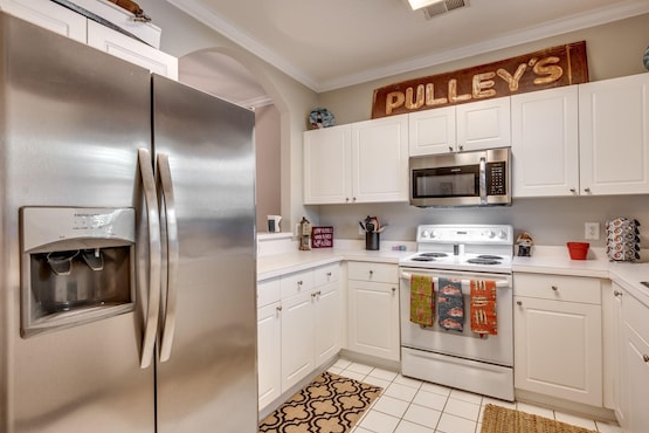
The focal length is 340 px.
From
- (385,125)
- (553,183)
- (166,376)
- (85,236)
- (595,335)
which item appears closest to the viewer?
(85,236)

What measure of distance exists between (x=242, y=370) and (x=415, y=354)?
156 cm

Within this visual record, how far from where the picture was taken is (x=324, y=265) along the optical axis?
8.48 ft

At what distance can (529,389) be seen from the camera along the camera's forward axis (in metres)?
2.15

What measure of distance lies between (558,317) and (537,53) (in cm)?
192

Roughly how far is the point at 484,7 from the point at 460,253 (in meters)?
1.77

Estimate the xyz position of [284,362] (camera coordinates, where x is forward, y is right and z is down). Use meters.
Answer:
(2.17, -0.26, 0.93)

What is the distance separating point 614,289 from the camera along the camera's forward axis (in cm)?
189

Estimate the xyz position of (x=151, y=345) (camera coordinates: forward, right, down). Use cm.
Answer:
(99, -51, 38)

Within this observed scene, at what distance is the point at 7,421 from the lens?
730mm

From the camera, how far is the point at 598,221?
2432 millimetres

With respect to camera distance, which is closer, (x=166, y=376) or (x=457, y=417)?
(x=166, y=376)

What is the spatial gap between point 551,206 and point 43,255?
2978mm

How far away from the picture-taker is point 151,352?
100 centimetres

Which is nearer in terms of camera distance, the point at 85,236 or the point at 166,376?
the point at 85,236

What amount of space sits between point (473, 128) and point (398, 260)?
3.82 feet

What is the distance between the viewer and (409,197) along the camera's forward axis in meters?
2.80

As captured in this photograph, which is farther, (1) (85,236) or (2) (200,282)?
(2) (200,282)

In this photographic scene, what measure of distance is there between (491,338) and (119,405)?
6.98 feet

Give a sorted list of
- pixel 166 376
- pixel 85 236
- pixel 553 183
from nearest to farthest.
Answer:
pixel 85 236, pixel 166 376, pixel 553 183

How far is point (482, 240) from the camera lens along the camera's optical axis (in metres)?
2.69

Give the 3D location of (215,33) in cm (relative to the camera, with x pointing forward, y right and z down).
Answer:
(240, -78, -132)

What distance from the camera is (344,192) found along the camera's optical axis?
318 centimetres
